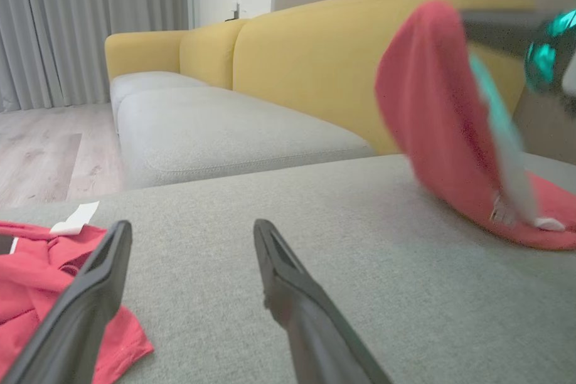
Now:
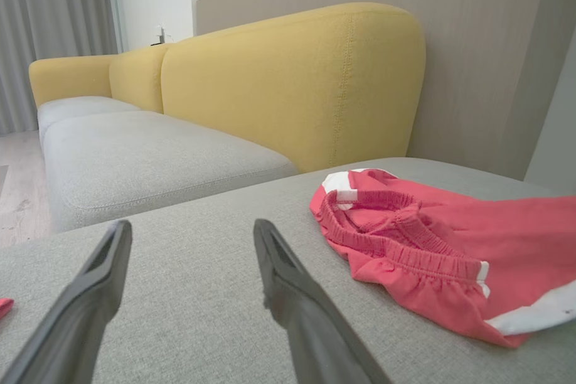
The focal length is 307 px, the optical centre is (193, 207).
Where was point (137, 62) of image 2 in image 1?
[210, 38]
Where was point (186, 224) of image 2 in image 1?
[269, 188]
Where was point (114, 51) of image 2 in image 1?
[185, 26]
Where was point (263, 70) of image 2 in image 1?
[349, 47]
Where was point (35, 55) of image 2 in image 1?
[110, 29]
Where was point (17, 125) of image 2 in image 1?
[89, 97]
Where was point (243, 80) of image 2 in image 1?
[324, 57]
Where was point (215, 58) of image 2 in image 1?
[296, 33]
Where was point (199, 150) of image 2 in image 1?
[274, 126]
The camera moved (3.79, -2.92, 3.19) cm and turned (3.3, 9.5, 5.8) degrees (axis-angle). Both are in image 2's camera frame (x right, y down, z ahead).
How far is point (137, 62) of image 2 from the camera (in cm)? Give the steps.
Same point in image 1: (210, 38)
Lens distortion: small
With the camera's turn undone = (210, 38) rotated by (-3.3, -9.5, -5.8) degrees = (143, 61)
Parallax in x = 143 − 137 = 6 px, too small to triangulate
Depth by eye ≈ 176.6 cm
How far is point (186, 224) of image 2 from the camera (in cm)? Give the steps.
Same point in image 1: (269, 188)
Lens distortion: small
With the camera's turn undone = (269, 188) rotated by (-3.3, -9.5, -5.8) degrees = (215, 201)
Parallax in x = 215 − 186 = 29 px
Pixels from centre = 215 − 193 = 22 px
Depth = (focal length × move right − pixels from centre × move ahead) / parallax = (307 × 3.79 − 22 × 3.19) / 29 = (1163.53 − 70.18) / 29 = 1093.35 / 29 = 37.7 cm
